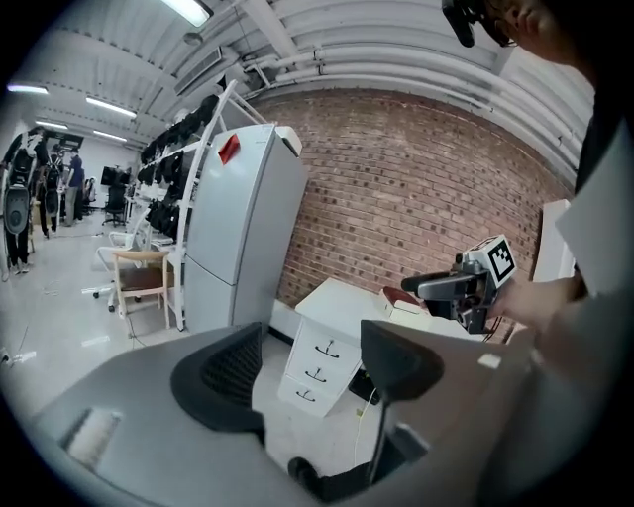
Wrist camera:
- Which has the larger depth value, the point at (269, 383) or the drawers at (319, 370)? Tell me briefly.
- The farther one is the point at (269, 383).
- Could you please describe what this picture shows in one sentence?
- A fisheye view of a workshop-like room with a brick wall, a tall pale fridge, a white set of drawers, chairs and racks, while a person at the right holds a gripper device with a black-and-white marker on it.
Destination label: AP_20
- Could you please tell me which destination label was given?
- AP_20
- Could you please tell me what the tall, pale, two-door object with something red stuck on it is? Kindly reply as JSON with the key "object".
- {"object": "refrigerator"}
